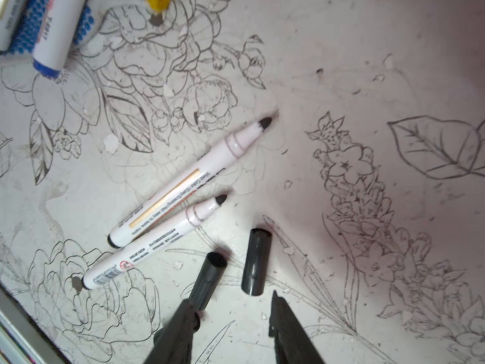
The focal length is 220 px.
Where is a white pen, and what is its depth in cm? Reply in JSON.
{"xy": [222, 155], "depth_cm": 11.7}
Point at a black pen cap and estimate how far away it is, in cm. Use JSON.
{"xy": [214, 265], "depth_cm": 13.2}
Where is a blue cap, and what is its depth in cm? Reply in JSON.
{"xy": [50, 73], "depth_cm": 13.3}
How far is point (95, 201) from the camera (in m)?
0.159
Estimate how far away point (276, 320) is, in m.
0.085
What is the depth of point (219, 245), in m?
0.142
